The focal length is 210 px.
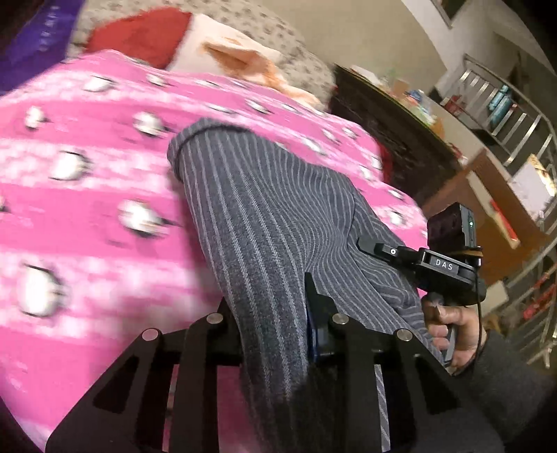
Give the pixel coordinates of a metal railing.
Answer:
[515,104]

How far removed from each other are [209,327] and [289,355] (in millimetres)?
34

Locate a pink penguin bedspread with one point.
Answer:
(87, 227)

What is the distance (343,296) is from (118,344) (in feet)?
0.536

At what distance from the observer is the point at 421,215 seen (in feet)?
1.599

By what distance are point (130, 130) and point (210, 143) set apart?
0.496 feet

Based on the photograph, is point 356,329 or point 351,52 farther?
point 351,52

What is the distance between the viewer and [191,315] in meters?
0.140

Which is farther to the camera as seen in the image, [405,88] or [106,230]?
[405,88]

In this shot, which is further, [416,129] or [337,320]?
[416,129]

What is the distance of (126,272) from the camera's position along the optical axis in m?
0.133

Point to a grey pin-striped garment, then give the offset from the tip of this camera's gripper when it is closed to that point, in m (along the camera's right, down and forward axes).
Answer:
(261,194), offset (-0.008, -0.054, -0.005)

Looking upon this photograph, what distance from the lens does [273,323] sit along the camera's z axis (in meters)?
0.082

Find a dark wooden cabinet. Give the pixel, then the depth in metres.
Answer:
(393, 132), 0.835 metres

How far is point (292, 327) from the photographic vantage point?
0.265 ft

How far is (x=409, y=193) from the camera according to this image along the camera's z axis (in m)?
0.786

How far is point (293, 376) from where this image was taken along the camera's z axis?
0.230 ft

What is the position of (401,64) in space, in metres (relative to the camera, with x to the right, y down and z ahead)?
(1.008, -1.307, 1.122)

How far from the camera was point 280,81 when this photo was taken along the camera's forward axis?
632 mm

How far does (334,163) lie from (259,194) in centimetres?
31.4

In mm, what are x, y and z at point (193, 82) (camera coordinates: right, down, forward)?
(-159, -279, 321)
